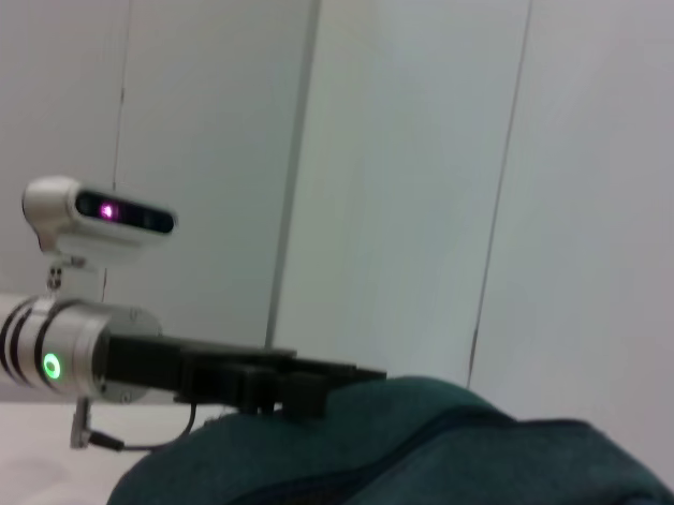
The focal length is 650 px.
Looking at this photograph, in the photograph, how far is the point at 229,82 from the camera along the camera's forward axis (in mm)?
1419

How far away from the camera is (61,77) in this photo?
132.5 cm

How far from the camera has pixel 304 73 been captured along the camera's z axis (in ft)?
4.787

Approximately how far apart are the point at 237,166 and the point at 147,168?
0.192 m

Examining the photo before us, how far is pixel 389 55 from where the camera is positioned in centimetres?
101.8

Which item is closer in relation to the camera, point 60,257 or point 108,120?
point 60,257

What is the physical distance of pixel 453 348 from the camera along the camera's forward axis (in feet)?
2.580

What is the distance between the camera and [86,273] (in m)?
0.410

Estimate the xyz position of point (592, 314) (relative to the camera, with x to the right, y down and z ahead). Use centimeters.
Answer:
(22.7, 5.5, 57.9)

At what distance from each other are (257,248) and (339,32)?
51.3 cm

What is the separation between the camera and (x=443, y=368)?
2.639ft

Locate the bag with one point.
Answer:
[422,445]

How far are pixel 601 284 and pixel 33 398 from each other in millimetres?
1258

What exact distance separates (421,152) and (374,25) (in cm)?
31.5

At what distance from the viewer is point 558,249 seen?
62.6 cm

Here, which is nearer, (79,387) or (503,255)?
(79,387)

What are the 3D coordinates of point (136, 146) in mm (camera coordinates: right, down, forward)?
(-424, -225, 1388)

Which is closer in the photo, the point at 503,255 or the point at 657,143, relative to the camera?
the point at 657,143
